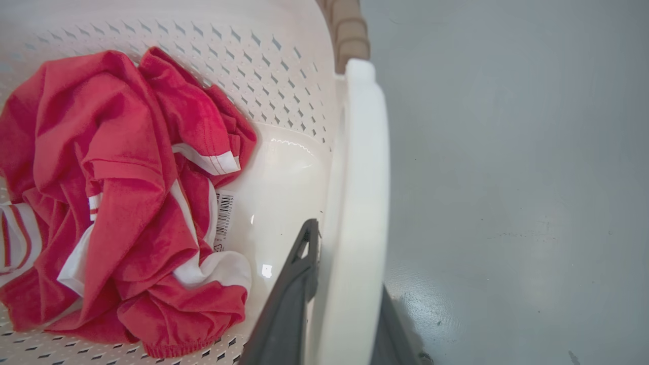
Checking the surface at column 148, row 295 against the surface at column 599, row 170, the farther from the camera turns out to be the surface at column 599, row 170.
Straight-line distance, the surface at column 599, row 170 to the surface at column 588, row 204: 4.5 centimeters.
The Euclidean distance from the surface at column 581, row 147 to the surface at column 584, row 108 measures 5.2 centimeters.
